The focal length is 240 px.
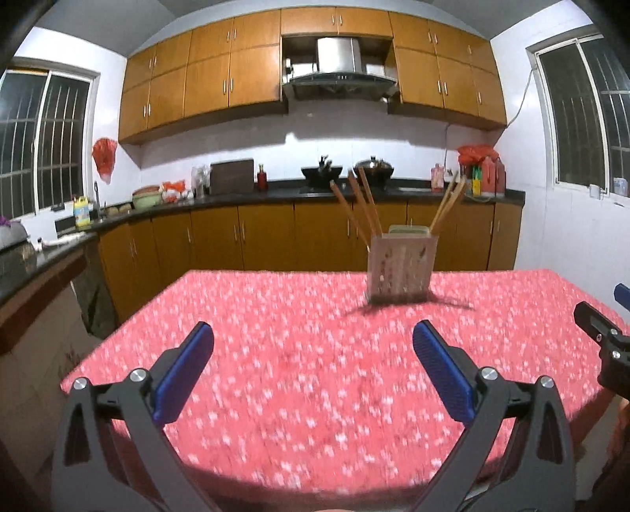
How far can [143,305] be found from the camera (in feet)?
4.89

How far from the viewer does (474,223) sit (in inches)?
61.96

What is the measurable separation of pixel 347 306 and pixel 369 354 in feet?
0.49

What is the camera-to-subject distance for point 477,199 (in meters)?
1.53

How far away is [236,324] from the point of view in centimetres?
41.5

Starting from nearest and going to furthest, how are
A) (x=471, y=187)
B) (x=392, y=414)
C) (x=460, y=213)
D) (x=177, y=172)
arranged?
1. (x=392, y=414)
2. (x=460, y=213)
3. (x=471, y=187)
4. (x=177, y=172)

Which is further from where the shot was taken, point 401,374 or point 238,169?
point 238,169

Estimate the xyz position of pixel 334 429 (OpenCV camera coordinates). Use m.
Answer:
(0.022, 0.188, 0.214)

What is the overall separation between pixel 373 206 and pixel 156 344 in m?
0.45

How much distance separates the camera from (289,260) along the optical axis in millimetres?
1692

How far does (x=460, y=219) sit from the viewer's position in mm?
1573

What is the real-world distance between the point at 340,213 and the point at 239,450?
4.939 ft

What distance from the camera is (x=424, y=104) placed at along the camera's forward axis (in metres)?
1.50

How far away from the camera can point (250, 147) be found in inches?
78.19

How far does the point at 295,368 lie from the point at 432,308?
30.4 centimetres

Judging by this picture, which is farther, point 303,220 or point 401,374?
point 303,220

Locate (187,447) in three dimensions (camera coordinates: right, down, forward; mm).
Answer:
(-137, 205, 173)

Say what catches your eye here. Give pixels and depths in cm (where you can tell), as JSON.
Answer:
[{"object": "dark counter", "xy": [276, 193], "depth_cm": 172.6}, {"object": "red flowered table", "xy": [299, 374], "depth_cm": 30.0}, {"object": "beige perforated utensil holder", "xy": [402, 266], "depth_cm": 44.4}, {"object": "side counter", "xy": [36, 260]}]
